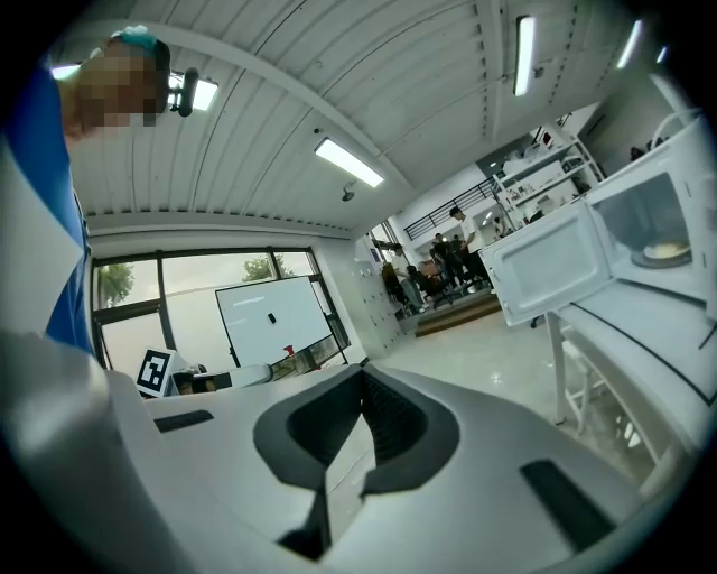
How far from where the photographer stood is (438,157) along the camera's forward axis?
248.0cm

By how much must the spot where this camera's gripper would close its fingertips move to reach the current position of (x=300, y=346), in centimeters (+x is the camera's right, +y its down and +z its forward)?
(-65.6, 68.3, 170.3)

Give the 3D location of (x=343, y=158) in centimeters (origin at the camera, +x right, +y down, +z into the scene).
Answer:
(-16.4, -132.2, 156.4)

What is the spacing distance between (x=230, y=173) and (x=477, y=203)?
182.14 inches

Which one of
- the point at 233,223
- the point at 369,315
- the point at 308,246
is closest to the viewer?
the point at 233,223

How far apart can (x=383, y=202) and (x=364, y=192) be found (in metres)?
0.729

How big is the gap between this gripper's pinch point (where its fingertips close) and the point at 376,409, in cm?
3.5

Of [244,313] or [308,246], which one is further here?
[308,246]

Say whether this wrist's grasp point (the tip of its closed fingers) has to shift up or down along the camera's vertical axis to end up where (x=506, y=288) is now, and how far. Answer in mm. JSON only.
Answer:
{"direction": "up", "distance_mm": 36}

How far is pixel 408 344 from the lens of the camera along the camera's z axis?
291.5cm

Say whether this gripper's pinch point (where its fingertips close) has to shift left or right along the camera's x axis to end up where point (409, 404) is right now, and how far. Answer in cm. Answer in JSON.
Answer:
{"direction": "right", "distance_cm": 2.9}

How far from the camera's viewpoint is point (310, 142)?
5.061 ft

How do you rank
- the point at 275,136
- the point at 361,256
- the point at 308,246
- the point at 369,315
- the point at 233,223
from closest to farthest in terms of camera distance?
1. the point at 275,136
2. the point at 233,223
3. the point at 369,315
4. the point at 308,246
5. the point at 361,256

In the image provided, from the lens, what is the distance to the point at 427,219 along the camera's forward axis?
13.151ft

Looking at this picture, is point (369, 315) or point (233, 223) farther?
point (369, 315)

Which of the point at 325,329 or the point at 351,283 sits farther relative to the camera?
the point at 351,283

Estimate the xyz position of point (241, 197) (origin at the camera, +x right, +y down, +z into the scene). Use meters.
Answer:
(-1.533, -1.108, 1.814)

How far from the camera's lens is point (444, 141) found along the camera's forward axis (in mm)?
2113

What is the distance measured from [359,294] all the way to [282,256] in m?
1.558

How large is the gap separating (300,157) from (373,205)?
6.648ft

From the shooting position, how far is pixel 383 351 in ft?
9.048

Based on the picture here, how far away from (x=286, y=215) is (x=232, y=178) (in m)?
1.141

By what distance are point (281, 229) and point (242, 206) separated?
0.731 m

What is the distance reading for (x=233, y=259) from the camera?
7.476 ft

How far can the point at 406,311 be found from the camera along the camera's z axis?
3.796m

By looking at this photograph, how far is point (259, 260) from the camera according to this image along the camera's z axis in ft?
8.560

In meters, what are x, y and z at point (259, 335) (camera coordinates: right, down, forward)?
(-1.011, 0.541, 1.536)
